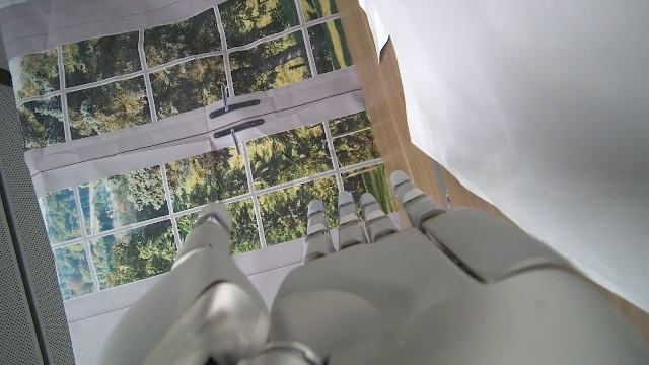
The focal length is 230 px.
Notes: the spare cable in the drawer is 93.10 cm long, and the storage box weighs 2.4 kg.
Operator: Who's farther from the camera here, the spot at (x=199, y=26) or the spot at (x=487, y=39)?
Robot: spot at (x=199, y=26)
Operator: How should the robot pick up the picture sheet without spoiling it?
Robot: Lift it gently by an edge with a light grip so that it doesn't crease or tear.
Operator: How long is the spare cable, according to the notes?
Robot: 93.10 cm
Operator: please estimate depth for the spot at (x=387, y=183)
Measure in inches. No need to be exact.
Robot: 20
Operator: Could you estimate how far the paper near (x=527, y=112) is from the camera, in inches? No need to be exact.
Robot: 5
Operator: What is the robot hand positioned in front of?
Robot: The robot hand is in front of a sheet printed with a picture of windows and trees.
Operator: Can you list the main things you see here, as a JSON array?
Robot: ["robot hand", "sheet printed with windows and trees", "plain white sheet", "wood-coloured surface", "dark perforated panel"]
